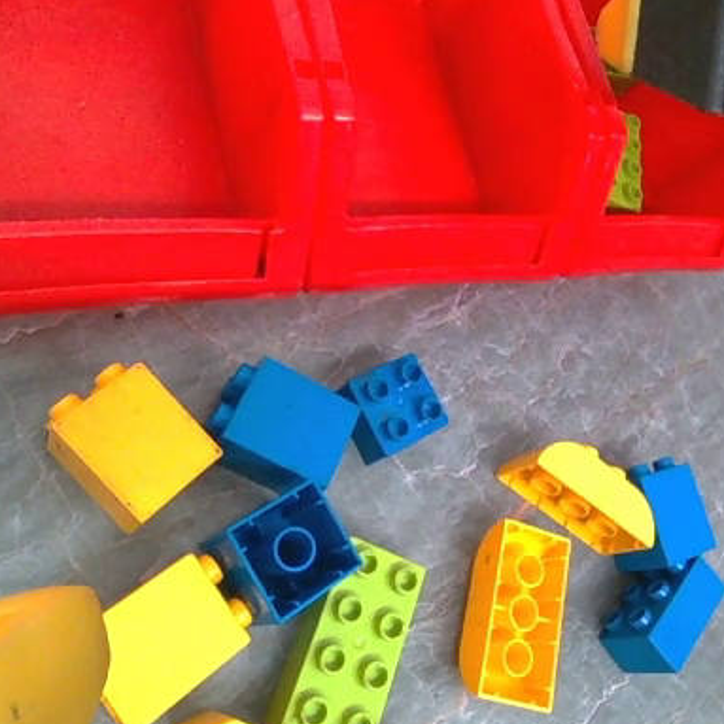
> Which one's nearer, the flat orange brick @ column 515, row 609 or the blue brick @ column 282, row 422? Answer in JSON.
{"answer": "blue brick"}
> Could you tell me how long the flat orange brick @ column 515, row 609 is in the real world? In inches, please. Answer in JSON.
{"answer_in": 2.5}
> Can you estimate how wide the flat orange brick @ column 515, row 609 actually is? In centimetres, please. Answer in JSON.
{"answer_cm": 3.8}
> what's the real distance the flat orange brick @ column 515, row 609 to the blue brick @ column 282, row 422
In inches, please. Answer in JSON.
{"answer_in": 4.6}
